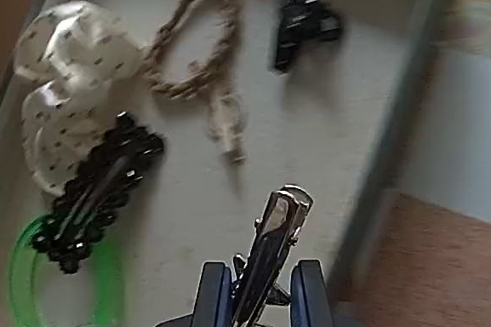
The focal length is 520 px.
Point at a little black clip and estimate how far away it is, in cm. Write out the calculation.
Location: (305, 21)
Edge pixels: (277, 26), (345, 30)
Size in the image = √((345 - 277)² + (30 - 26)²) = 68 px
Actual size ≈ 3.0 cm
Distance from the camera = focal length · actual size / size in the image = 520 · 3.0 / 68 = 22.9 cm
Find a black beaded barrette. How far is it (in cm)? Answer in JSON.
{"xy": [105, 192], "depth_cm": 23.8}
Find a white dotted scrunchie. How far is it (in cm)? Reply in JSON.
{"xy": [74, 77], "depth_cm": 22.0}
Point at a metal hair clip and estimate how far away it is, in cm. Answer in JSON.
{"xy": [271, 248], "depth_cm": 12.4}
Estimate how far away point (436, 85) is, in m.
0.207
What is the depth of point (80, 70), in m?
0.225
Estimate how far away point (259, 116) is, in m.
0.233
